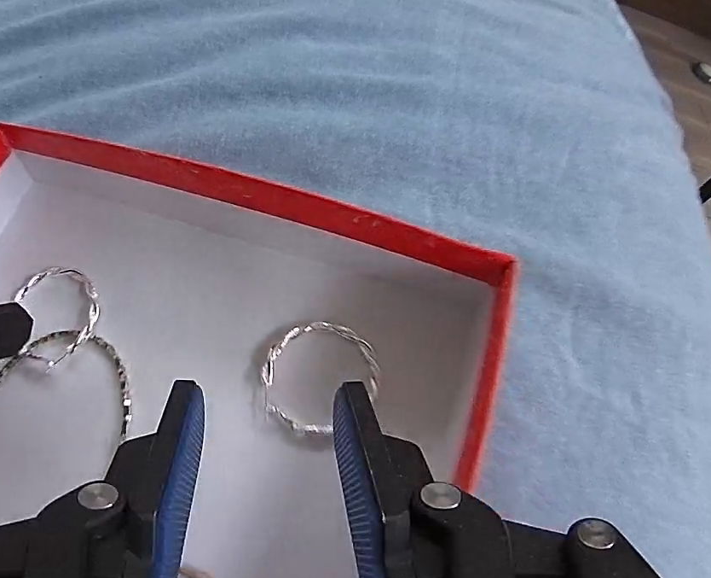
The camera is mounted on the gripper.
Between point 279,57 and point 29,141, which is further from where the shot was taken?
Answer: The more distant is point 279,57.
Which has the larger depth value, point 450,346 or point 254,33?
Answer: It's point 254,33.
camera to point 577,458 distance pls
I need it in millimeters.
Answer: Roughly 167 mm from the viewpoint.
